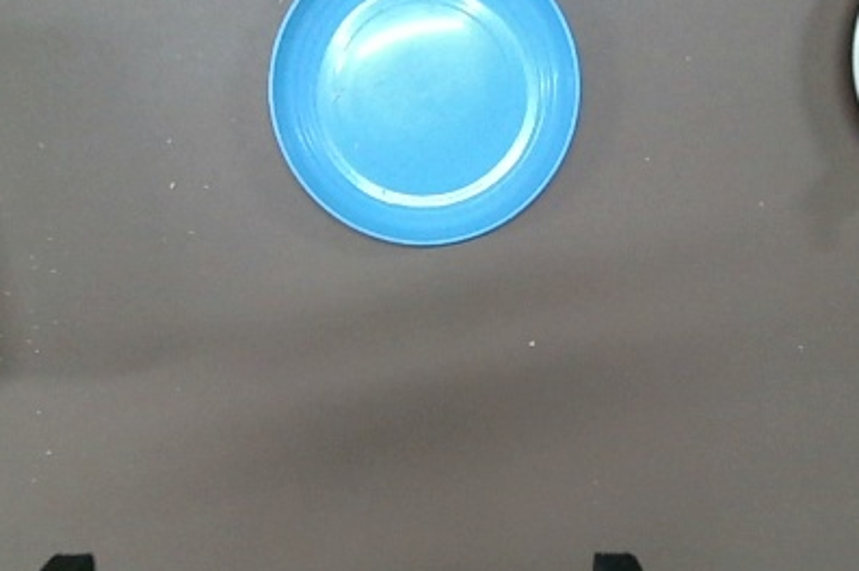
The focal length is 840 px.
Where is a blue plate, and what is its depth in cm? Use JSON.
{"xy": [425, 76], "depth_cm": 55.2}
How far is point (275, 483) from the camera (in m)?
0.607
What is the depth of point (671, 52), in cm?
55.9
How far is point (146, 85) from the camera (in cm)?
55.7
